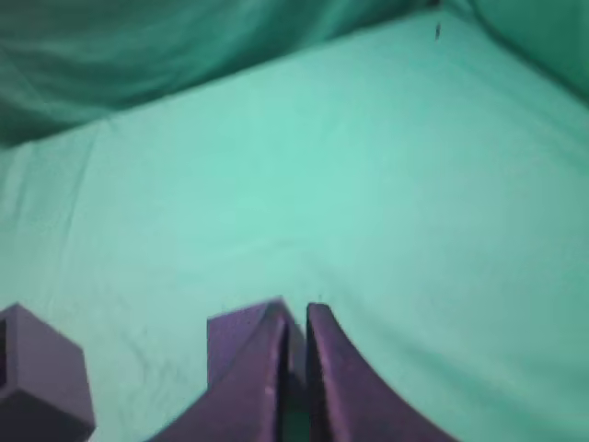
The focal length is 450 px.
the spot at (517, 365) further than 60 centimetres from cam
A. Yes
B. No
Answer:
B
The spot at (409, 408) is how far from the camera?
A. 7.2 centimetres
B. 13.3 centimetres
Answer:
A
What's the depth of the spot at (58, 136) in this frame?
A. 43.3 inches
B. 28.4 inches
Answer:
B
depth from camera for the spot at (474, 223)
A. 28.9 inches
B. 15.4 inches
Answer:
B
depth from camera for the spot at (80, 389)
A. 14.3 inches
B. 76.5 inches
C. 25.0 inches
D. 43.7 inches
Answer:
A
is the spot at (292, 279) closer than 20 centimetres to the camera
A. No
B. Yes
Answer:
A
